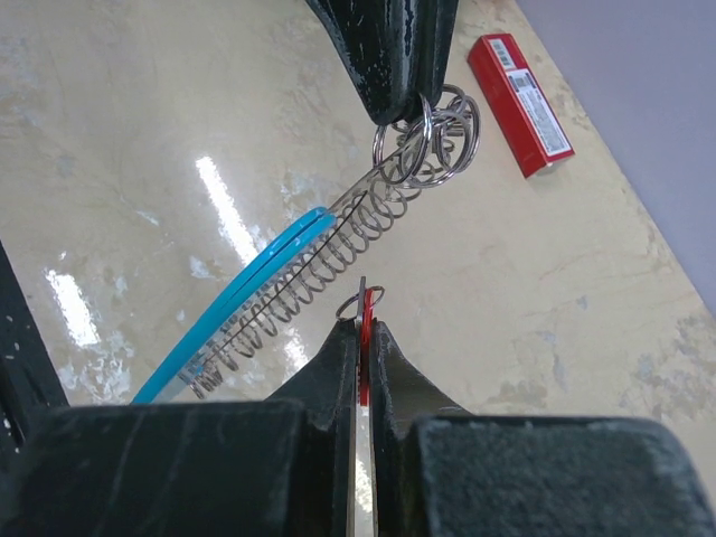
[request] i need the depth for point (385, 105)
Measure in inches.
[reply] 4 inches.
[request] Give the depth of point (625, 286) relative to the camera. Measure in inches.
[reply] 22 inches.
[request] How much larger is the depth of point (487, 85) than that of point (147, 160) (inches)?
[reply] 5 inches.
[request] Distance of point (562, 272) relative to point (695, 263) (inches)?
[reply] 8 inches.
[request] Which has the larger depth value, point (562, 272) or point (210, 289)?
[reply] Point (562, 272).
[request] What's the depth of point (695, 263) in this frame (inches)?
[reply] 23 inches.
